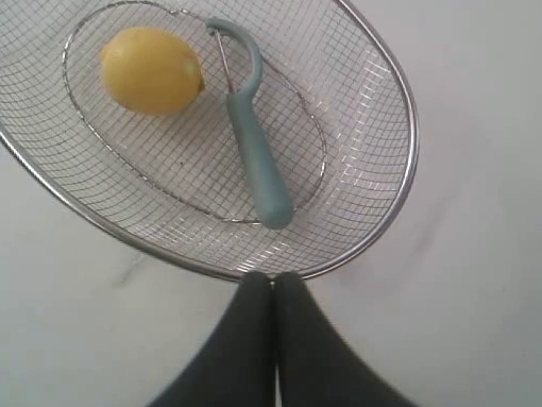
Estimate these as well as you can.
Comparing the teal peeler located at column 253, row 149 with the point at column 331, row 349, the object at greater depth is the teal peeler located at column 253, row 149.
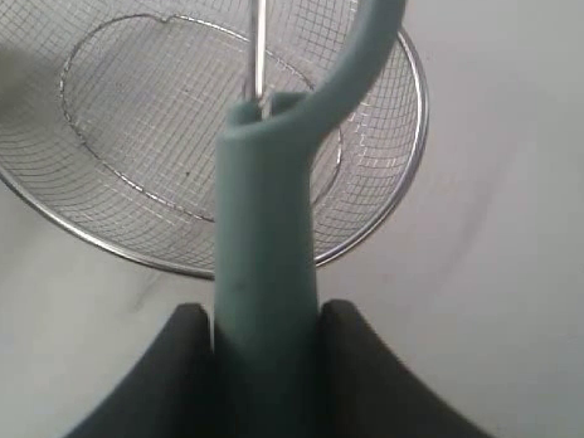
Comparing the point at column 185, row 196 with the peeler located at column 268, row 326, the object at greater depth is the point at column 185, row 196.
